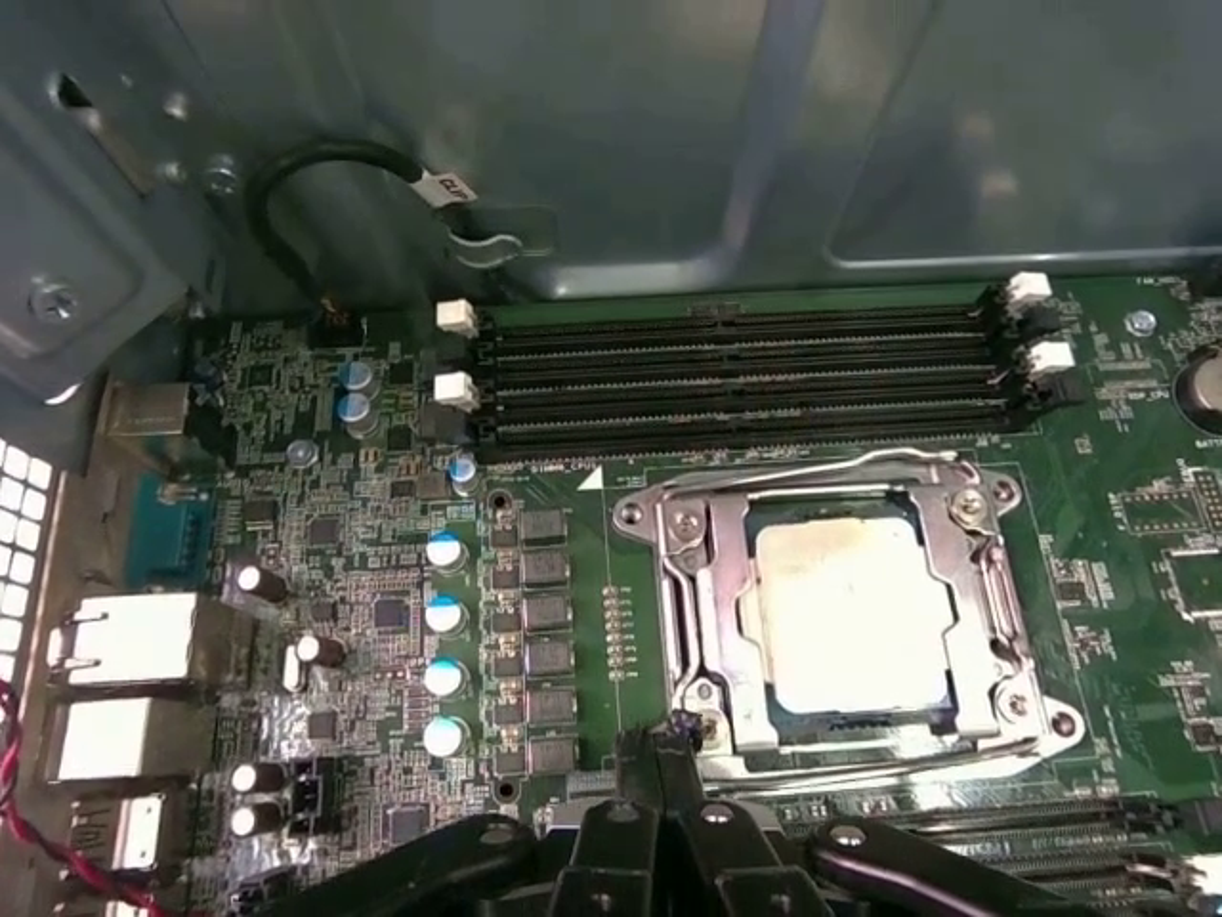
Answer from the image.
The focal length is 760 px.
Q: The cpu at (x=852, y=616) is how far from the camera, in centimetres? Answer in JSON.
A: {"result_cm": 17}
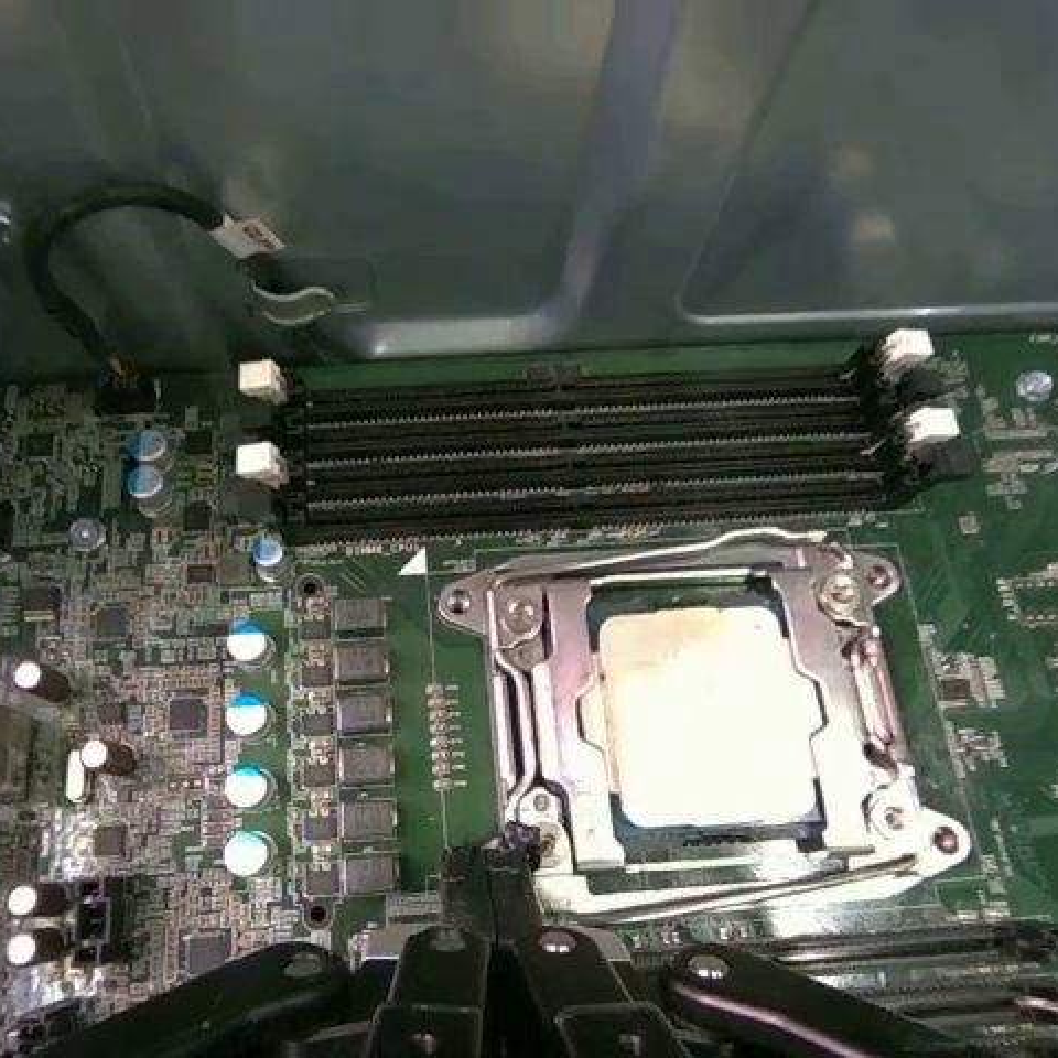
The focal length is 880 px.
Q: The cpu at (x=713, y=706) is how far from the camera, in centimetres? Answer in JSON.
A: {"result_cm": 18}
